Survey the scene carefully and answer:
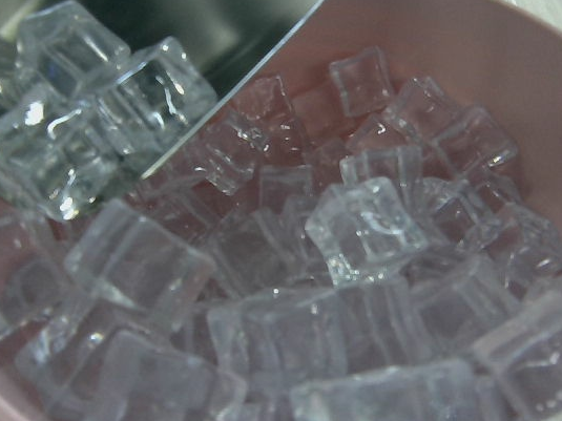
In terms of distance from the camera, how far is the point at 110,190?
146 mm

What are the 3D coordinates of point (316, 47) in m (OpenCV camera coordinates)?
(0.016, -0.072, 0.216)

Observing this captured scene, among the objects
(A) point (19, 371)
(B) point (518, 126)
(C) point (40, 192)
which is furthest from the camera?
(B) point (518, 126)

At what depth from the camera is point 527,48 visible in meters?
0.178

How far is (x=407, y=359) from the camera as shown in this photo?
0.128 metres

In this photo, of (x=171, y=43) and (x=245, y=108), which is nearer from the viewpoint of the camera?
(x=171, y=43)

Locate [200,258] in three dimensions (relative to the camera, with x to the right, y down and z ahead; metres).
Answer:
(-0.024, 0.014, 0.144)

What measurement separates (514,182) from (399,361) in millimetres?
103

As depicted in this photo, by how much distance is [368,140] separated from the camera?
0.207m

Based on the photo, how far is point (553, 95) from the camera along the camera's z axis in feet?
0.580

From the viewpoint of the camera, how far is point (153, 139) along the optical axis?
0.144 metres

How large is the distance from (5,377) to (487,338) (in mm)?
110

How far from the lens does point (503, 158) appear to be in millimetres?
191

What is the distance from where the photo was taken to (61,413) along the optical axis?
0.102m

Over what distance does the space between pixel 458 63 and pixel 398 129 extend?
0.036 m

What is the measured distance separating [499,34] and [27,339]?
0.609 feet

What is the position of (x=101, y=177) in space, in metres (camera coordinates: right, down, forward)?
(-0.052, -0.010, 0.143)

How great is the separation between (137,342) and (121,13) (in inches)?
3.74

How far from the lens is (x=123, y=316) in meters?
0.127

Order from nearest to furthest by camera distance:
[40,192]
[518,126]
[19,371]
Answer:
1. [19,371]
2. [40,192]
3. [518,126]

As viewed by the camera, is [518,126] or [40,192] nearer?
[40,192]

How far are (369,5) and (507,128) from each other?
0.076m
